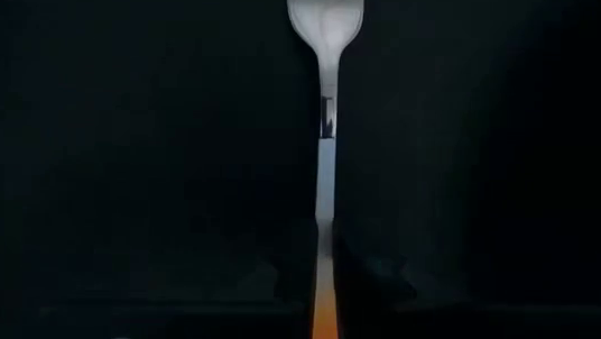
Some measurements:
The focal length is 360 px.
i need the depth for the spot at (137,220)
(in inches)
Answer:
Looks like 4.1 inches.
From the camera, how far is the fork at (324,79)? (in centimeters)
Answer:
Roughly 9.8 centimeters from the viewpoint.
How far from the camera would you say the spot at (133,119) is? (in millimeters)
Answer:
Estimated at 97 millimeters.
